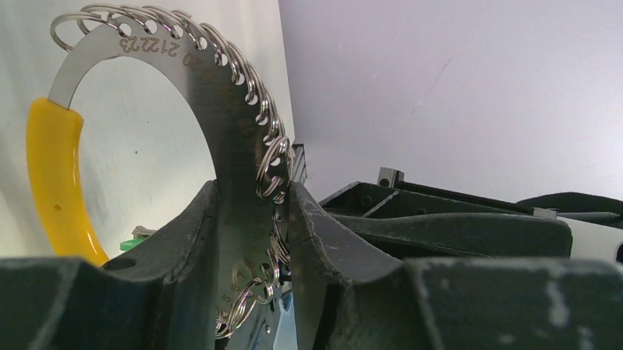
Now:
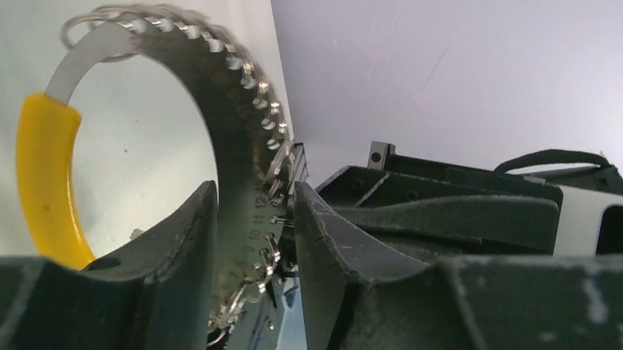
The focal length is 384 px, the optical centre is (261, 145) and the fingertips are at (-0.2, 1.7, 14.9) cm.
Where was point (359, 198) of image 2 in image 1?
[366, 211]
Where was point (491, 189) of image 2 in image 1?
[501, 208]
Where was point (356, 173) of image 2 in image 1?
[365, 189]
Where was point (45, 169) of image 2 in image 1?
[57, 172]
